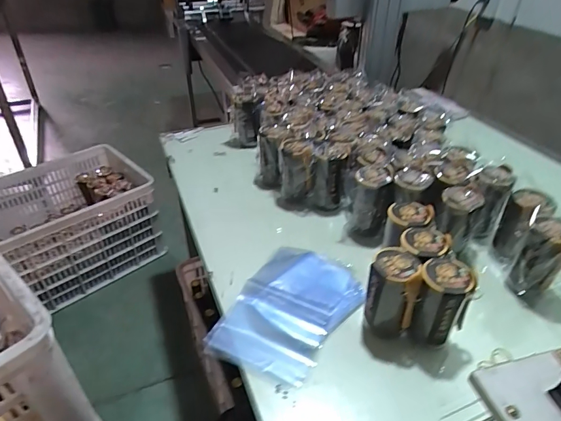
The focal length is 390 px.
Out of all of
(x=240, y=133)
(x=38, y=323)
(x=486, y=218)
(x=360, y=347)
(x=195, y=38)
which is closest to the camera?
(x=38, y=323)

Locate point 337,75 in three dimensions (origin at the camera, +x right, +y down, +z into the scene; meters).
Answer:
(0.159, -0.375, 1.096)

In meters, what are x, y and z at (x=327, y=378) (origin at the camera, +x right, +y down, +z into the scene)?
(0.066, 0.235, 0.554)

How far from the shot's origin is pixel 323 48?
1.94 m

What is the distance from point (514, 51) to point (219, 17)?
4.034 feet

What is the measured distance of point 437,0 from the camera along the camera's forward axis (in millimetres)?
1457

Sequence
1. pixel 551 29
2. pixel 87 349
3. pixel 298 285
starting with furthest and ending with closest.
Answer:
pixel 551 29
pixel 87 349
pixel 298 285

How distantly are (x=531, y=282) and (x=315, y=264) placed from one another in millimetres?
353

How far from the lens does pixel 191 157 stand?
1.03 meters

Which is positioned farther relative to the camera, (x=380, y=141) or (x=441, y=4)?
(x=441, y=4)

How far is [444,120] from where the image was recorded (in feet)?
2.95

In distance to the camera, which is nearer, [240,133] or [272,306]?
[272,306]

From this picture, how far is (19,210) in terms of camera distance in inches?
60.51

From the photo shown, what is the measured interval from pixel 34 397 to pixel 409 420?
1.629ft

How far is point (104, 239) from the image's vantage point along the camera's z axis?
136.6cm

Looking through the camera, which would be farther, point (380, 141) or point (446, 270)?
point (380, 141)

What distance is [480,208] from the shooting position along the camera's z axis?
2.202 feet

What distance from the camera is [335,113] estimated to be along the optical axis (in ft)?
3.09

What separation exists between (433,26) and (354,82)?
70.8cm

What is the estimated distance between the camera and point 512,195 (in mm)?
695

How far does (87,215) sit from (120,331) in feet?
1.30

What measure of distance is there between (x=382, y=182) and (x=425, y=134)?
0.21 metres

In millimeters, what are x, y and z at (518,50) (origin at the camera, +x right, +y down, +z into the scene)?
(863, -581, 1430)
